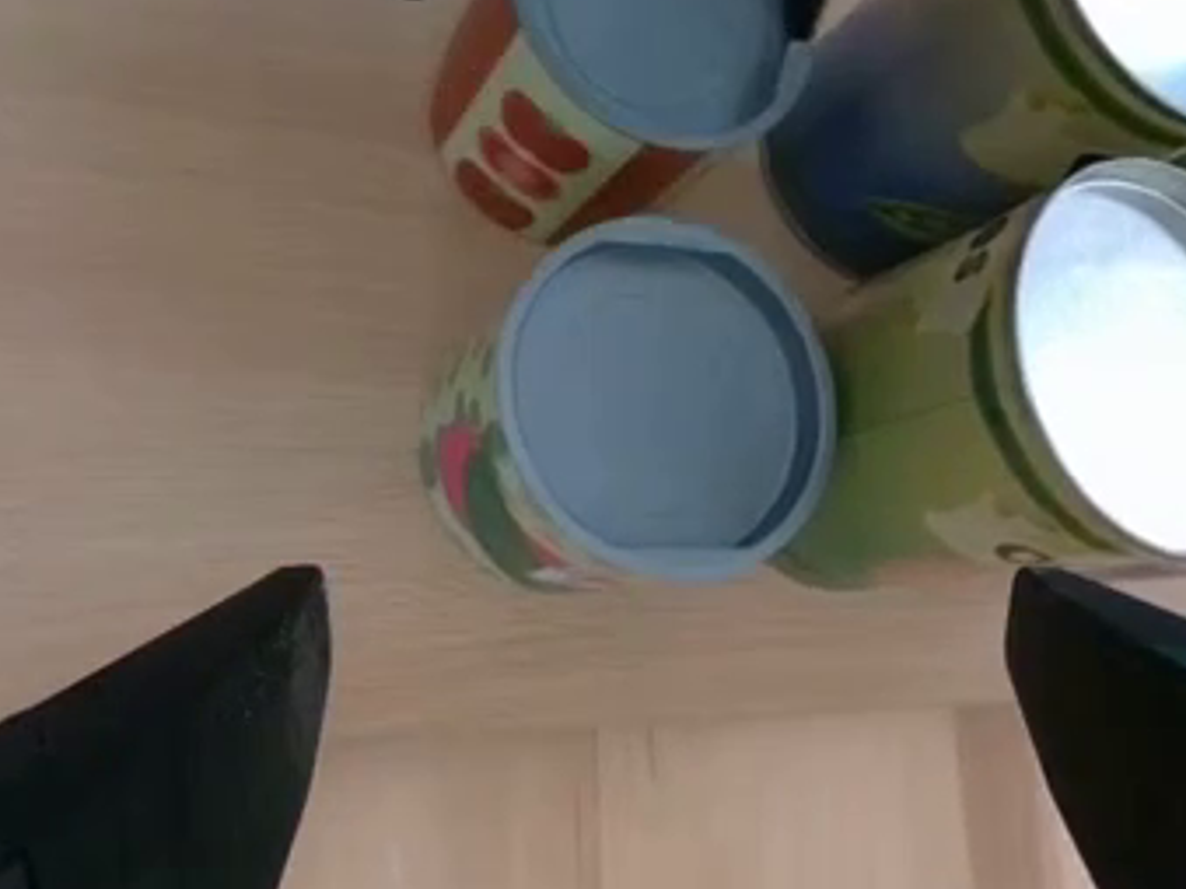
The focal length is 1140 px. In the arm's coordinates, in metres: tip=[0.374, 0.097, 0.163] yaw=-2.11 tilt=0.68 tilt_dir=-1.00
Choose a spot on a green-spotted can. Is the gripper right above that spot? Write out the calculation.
Green-spotted can: at (652, 414)
Going straight down, the gripper lands at: (415, 647)
Gap right in the picture: about 0.029 m
Gap up in the picture: about 0.039 m
Picture right, in the arm's axes = (cos(yaw), sin(yaw)) = (cos(-2.11), sin(-2.11)) = (-0.513, -0.858)
Picture up, in the arm's axes = (-sin(yaw), cos(yaw)) = (0.858, -0.513)
Move = gap right * picture right + gap up * picture up = 0.029 * (-0.513, -0.858) + 0.039 * (0.858, -0.513) = (0.019, -0.045) m
New position = tip + move = (0.374, 0.097) + (0.019, -0.045) = (0.393, 0.052) m
Length of the move = sqrt(0.019^2 + (-0.045)^2) = 0.049 m
Lined up (within 0.02 m)? 0.049 >= 0.02, so no
